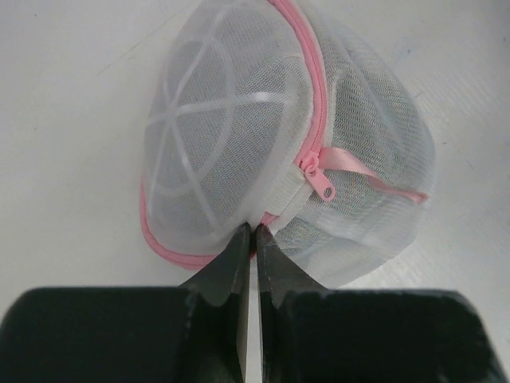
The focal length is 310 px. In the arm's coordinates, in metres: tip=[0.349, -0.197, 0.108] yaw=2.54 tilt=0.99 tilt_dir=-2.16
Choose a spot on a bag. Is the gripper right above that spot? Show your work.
Bag: at (263, 136)
Going straight down, the gripper lands at: (257, 231)
Error right in the picture ≈ 0.004 m
Error up in the picture ≈ 0.045 m
Picture right, in the arm's axes = (cos(yaw), sin(yaw)) = (cos(2.54), sin(2.54)) = (-0.824, 0.566)
Picture up, in the arm's axes = (-sin(yaw), cos(yaw)) = (-0.566, -0.824)
Move = error right × picture right + error up × picture up = 0.004 × (-0.824, 0.566) + 0.045 × (-0.566, -0.824) = (-0.029, -0.035) m
Target = tip + move = (0.349, -0.197) + (-0.029, -0.035) = (0.320, -0.232) m
Distance to move = √((-0.029)² + (-0.035)²) = 0.045 m
Lined up (within 0.02 m)? 0.045 ≥ 0.02, so no
